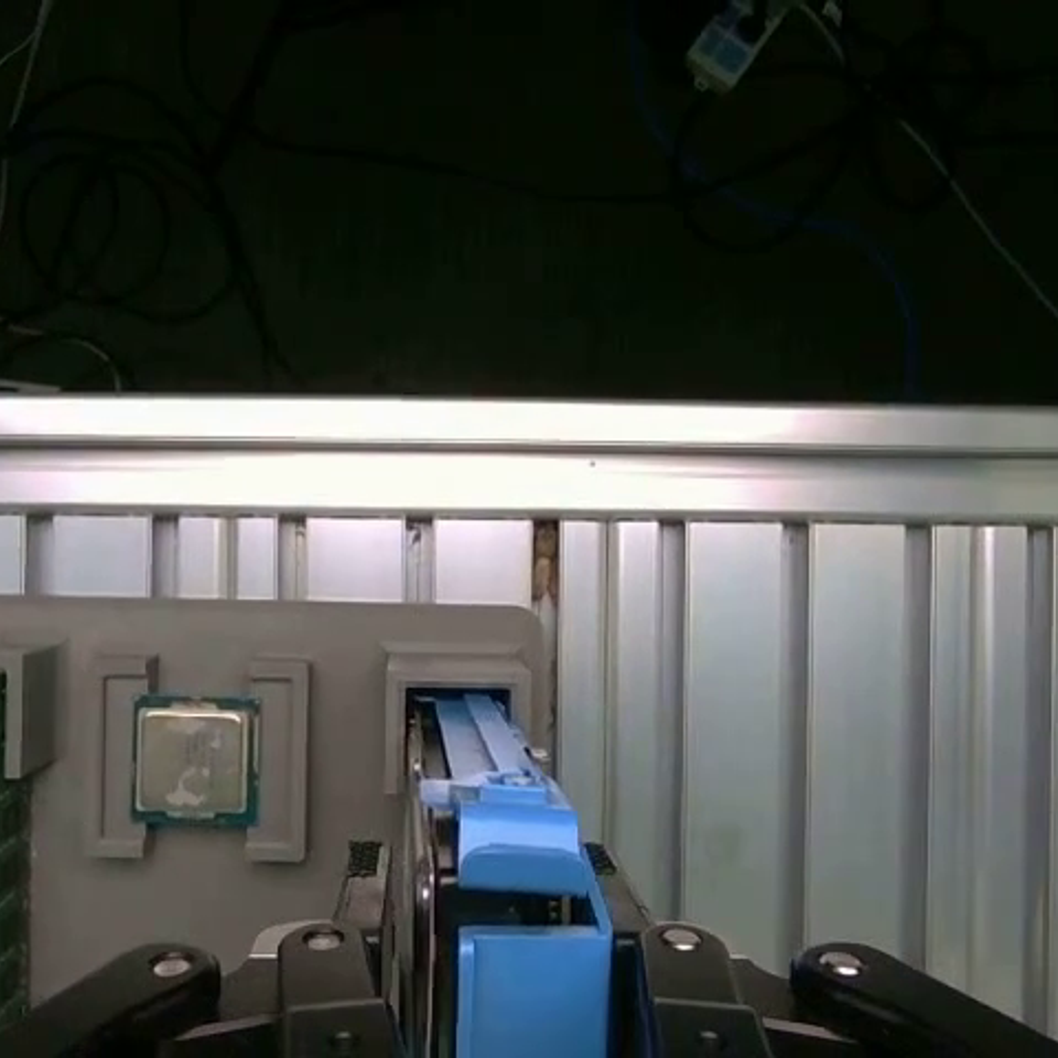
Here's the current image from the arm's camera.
The camera is separated from the processor chip by 9.9 inches.
For the processor chip, the width is 1.4 inches.
